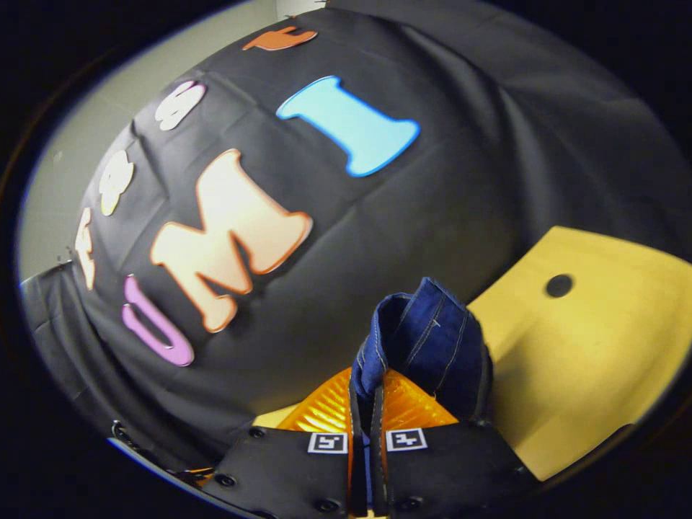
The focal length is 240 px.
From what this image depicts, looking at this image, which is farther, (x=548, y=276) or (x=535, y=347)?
(x=548, y=276)

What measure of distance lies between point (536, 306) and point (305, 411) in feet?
1.257

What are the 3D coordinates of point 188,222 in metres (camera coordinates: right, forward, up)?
(-0.345, 0.410, 0.093)

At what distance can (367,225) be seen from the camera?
402mm

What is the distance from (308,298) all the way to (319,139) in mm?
344

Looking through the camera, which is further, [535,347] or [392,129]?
[392,129]

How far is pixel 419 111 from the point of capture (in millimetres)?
357

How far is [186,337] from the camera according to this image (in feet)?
1.496

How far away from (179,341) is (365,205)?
58.5 centimetres

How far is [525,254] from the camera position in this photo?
0.409m

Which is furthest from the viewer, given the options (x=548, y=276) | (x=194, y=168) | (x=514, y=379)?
(x=194, y=168)

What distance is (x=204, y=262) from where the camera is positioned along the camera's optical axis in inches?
16.36

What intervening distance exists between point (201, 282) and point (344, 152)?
415 mm

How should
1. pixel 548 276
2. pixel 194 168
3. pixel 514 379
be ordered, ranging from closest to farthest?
pixel 514 379 < pixel 548 276 < pixel 194 168

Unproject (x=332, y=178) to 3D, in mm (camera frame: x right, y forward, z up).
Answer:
(-26, 390, 164)

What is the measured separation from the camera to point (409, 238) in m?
0.404

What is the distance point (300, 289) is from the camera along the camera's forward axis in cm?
42.3

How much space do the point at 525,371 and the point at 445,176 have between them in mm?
398

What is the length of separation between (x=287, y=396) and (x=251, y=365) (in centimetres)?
13.8

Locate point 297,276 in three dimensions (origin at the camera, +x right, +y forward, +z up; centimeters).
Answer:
(-9.0, 41.8, -3.5)

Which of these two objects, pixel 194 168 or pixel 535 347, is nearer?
pixel 535 347

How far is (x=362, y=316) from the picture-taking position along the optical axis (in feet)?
1.411

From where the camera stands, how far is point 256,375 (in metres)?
0.469
